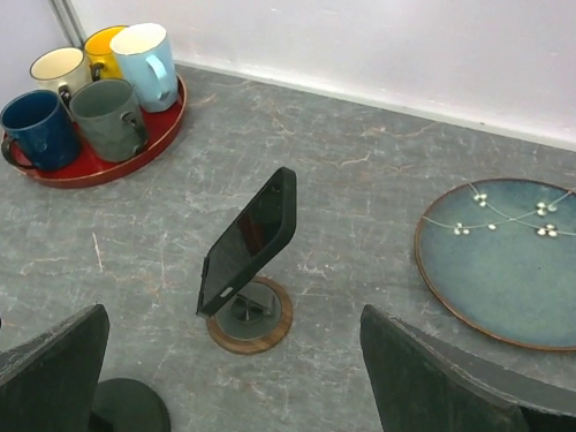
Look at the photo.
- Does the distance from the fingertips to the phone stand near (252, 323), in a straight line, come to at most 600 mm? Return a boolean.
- true
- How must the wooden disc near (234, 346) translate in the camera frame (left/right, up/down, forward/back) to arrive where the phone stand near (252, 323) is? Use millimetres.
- 19 mm to the right; 23 mm up; 7 mm forward
